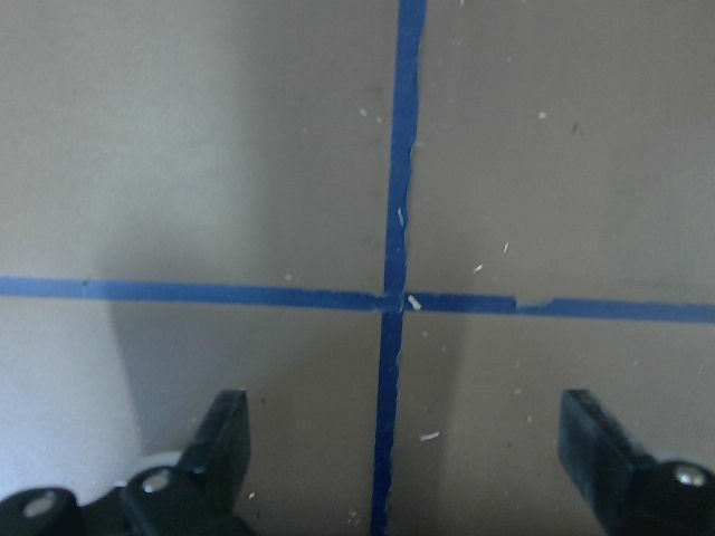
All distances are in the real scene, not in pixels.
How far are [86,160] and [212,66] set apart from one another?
0.068m

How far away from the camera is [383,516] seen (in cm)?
29.2

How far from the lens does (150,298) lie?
0.791 feet

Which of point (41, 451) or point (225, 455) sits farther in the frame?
point (41, 451)

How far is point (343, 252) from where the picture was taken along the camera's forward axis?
0.748ft

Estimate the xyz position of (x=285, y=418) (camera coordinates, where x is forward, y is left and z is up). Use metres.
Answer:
(0.267, 0.041, -0.078)

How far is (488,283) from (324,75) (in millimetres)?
111

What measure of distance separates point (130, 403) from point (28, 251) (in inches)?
3.51

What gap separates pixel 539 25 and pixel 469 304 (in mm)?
116

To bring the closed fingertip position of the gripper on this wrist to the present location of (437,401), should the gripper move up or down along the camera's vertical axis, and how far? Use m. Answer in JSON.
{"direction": "down", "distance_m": 0.028}

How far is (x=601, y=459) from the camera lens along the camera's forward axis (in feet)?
0.381

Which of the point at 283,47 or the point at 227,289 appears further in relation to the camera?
the point at 227,289

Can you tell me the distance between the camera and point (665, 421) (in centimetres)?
25.8

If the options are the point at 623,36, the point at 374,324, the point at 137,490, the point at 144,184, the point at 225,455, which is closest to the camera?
the point at 137,490

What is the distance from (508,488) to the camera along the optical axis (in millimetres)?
281

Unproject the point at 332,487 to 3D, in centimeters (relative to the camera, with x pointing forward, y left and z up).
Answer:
(28.5, 1.9, -12.1)

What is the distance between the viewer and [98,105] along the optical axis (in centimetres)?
20.6

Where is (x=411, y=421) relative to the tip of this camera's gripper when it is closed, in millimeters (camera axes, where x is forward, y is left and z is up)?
(106, -11, -40)

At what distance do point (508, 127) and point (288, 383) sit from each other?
0.511 feet

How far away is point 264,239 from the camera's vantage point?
8.93 inches

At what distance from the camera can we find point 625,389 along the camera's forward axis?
0.252 meters

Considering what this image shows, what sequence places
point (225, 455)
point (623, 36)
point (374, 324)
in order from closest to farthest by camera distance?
1. point (225, 455)
2. point (623, 36)
3. point (374, 324)

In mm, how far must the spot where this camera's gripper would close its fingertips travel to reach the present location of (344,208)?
90

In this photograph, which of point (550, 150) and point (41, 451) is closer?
point (550, 150)

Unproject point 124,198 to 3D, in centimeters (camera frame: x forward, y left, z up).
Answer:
(22.2, 10.3, 2.9)

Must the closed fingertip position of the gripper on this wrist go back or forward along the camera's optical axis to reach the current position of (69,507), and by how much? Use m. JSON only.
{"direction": "back", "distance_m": 0.065}

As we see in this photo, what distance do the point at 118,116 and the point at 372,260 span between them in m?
0.118
